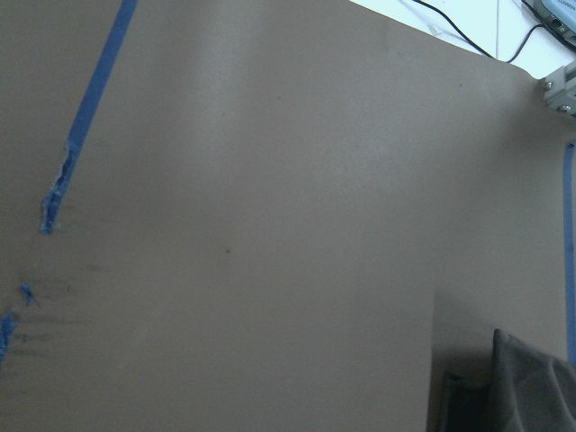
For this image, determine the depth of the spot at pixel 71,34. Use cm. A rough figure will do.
Roughly 28 centimetres

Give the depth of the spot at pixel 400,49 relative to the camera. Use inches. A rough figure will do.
Roughly 14 inches

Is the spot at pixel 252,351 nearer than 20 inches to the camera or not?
Yes

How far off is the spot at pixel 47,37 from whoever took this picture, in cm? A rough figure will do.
Roughly 28 centimetres

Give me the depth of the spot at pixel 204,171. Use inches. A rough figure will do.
Roughly 11 inches

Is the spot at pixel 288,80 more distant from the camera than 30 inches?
No

